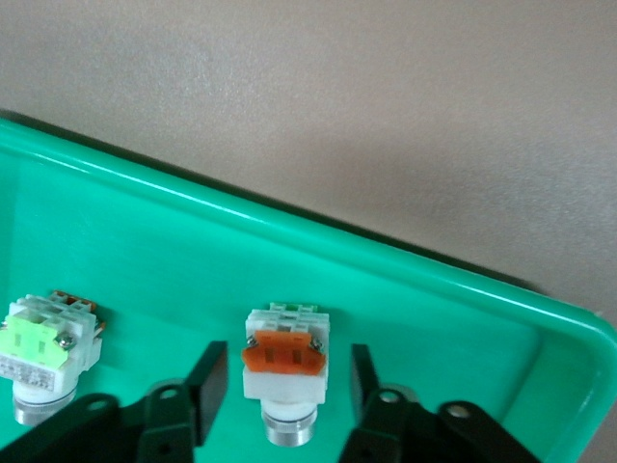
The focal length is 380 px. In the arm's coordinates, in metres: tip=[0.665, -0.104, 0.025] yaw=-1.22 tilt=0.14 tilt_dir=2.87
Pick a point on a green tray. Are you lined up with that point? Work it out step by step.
Green tray: pixel (176, 256)
Going straight down, the gripper lands at: (288, 377)
Gap right in the image ≈ -0.058 m
Gap up in the image ≈ 0.049 m
Image right, in the arm's axes = (cos(yaw), sin(yaw)) = (cos(-1.22), sin(-1.22)) = (0.344, -0.939)
Image up, in the arm's axes = (-sin(yaw), cos(yaw)) = (0.939, 0.344)
Move = gap right · image right + gap up · image up = -0.058 · (0.344, -0.939) + 0.049 · (0.939, 0.344) = (0.026, 0.071) m
Target = tip + move = (0.665, -0.104) + (0.026, 0.071) = (0.691, -0.033) m
Length of the move = √(0.026² + 0.071²) = 0.076 m
Lined up (within 0.02 m)? 0.076 ≥ 0.02, so no
